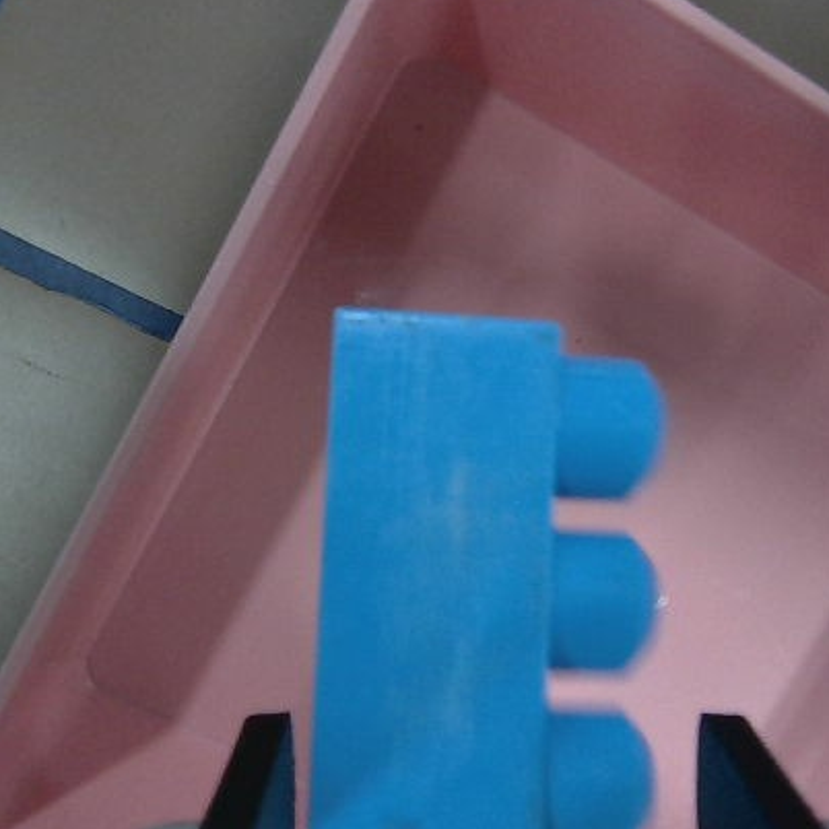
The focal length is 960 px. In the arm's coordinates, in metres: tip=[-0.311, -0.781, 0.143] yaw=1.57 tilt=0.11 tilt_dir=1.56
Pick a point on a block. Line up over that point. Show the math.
Block: at (448, 772)
Going straight down, the gripper lands at: (477, 674)
Error right in the picture ≈ -0.006 m
Error up in the picture ≈ -0.020 m
Picture right, in the arm's axes = (cos(yaw), sin(yaw)) = (cos(1.57), sin(1.57)) = (0.001, 1.000)
Picture up, in the arm's axes = (-sin(yaw), cos(yaw)) = (-1.000, 0.001)
Move = error right × picture right + error up × picture up = -0.006 × (0.001, 1.000) + (-0.020) × (-1.000, 0.001) = (0.020, -0.006) m
Target = tip + move = (-0.311, -0.781) + (0.020, -0.006) = (-0.291, -0.787) m
Distance to move = √(0.020² + (-0.006)²) = 0.021 m
Lined up to begin with (within 0.02 m)? 0.021 ≥ 0.02, so no
